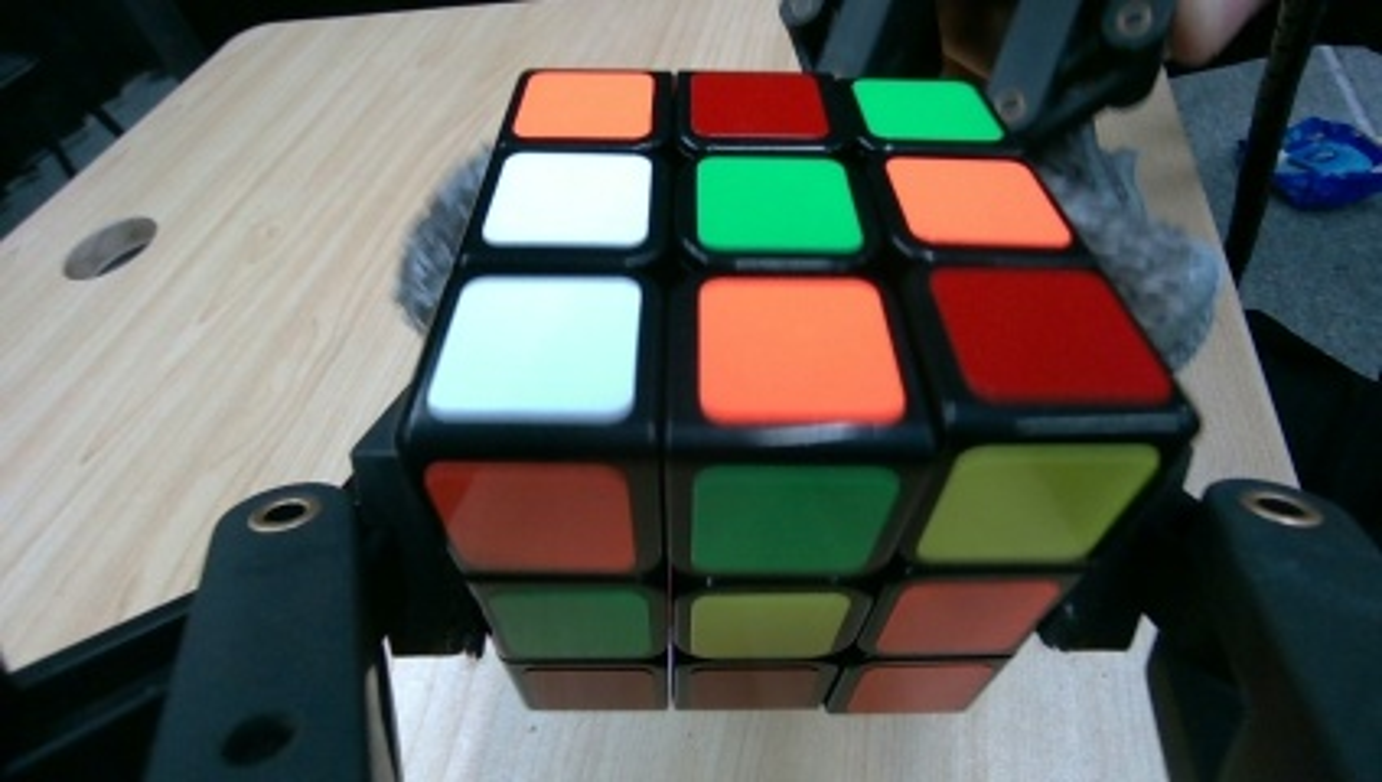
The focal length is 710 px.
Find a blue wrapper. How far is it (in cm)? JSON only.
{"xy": [1328, 164], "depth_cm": 118.7}
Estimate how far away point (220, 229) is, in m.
0.368
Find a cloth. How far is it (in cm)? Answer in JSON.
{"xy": [1142, 268], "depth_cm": 10.5}
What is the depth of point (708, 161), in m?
0.079
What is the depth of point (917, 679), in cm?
9.1
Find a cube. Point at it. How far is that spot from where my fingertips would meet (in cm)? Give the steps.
Where the fingertips would meet: at (754, 403), depth ≈ 11.2 cm
Cube: at (783, 324), depth ≈ 6.3 cm
Ahead = object depth − fingertip depth = 6.3 − 11.2 = -4.9 cm
Right of the fingertips ≈ -0.2 cm
Down from the fingertips ≈ -0.8 cm
Total distance = √(ahead² + right² + down²) = √((-4.9)² + (-0.2)² + (-0.8)²) = 5.0 cm
